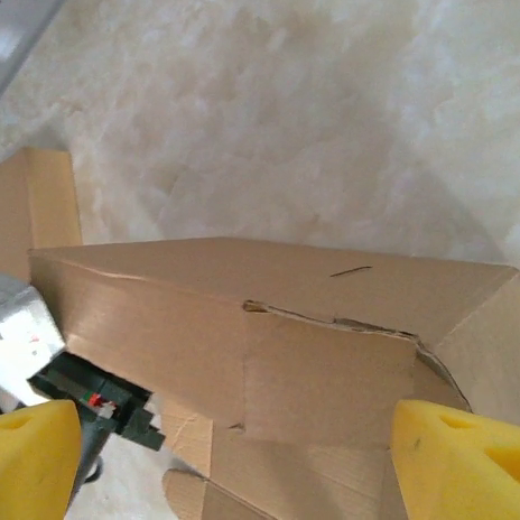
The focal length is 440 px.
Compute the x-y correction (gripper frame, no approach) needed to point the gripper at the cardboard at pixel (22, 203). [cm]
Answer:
Left 21.0 centimeters, down 7.2 centimeters
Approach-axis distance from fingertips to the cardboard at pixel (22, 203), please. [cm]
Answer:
35.1 centimeters
